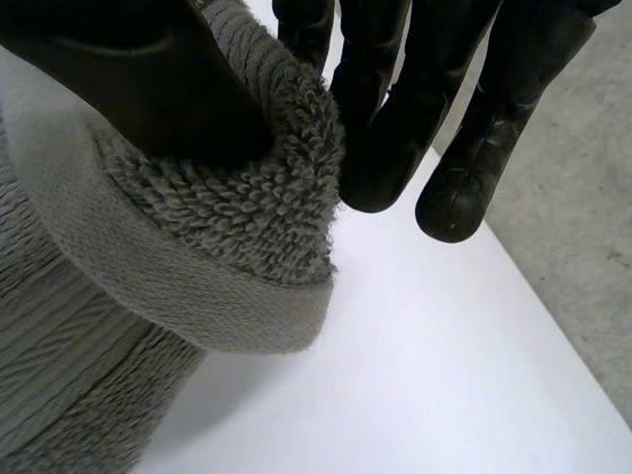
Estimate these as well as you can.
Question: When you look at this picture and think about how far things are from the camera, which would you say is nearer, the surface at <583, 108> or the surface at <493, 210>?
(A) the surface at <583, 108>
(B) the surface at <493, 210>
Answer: A

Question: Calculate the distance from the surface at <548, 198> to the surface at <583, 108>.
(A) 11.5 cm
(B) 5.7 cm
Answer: A

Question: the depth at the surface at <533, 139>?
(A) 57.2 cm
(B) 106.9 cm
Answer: A

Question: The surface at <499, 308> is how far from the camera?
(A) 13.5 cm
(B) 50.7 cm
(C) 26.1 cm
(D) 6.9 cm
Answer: B

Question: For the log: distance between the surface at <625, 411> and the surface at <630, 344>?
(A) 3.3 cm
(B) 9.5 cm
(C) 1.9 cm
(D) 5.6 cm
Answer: B

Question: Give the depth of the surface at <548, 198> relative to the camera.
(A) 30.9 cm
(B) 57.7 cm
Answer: B

